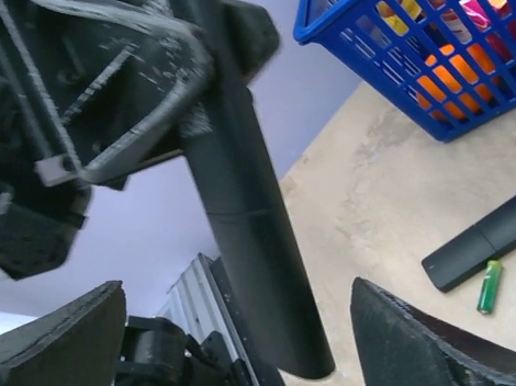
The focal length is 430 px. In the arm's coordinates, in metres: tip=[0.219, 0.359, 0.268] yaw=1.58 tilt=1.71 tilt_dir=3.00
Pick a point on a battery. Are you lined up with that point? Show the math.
Battery: at (493, 271)
Where the gripper would land if lowered straight down: (236, 288)
Gap right in the image ≈ 0.046 m
Gap up in the image ≈ 0.142 m
Image right, in the arm's axes = (cos(yaw), sin(yaw)) = (cos(1.58), sin(1.58)) = (-0.009, 1.000)
Image up, in the arm's axes = (-sin(yaw), cos(yaw)) = (-1.000, -0.009)
Move = gap right * image right + gap up * image up = 0.046 * (-0.009, 1.000) + 0.142 * (-1.000, -0.009) = (-0.142, 0.045) m
Target = tip + move = (0.219, 0.359) + (-0.142, 0.045) = (0.077, 0.404) m
Length of the move = sqrt((-0.142)^2 + 0.045^2) = 0.149 m
Lined up (within 0.02 m)? 0.149 >= 0.02, so no
